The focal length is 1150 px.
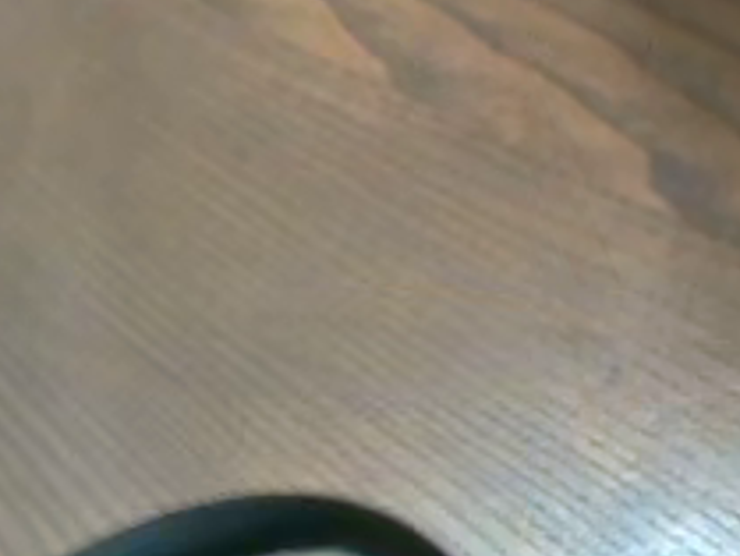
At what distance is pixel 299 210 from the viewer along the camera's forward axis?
307 mm

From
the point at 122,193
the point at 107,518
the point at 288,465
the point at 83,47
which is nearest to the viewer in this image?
the point at 288,465

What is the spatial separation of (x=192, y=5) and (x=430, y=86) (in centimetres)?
9.6

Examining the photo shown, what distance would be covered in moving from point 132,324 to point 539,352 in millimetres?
132

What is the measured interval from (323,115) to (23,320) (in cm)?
12.3

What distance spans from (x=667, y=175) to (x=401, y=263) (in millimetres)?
71

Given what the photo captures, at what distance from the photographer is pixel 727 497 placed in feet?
0.734

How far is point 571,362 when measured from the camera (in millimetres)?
251

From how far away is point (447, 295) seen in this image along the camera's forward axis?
0.274m

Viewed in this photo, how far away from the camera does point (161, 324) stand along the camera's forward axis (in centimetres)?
33.0

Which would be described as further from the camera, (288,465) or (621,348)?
(288,465)

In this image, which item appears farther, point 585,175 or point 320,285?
point 320,285

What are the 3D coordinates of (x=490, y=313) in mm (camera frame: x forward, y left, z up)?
(266, -28, -8)

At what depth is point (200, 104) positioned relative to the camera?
1.110 feet

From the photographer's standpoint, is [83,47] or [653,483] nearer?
[653,483]

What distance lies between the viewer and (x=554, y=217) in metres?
0.260

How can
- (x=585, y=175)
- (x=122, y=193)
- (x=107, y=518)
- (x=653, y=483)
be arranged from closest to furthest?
(x=653, y=483) → (x=585, y=175) → (x=107, y=518) → (x=122, y=193)

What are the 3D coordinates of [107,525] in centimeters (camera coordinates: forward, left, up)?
(32.8, 7.0, -6.7)

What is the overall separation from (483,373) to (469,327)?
1.2cm

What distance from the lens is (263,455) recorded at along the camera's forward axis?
0.981ft

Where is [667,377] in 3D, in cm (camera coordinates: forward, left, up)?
(23.6, -6.3, -2.1)

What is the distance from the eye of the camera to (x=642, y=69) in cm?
25.3

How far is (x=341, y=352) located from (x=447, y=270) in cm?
3.6
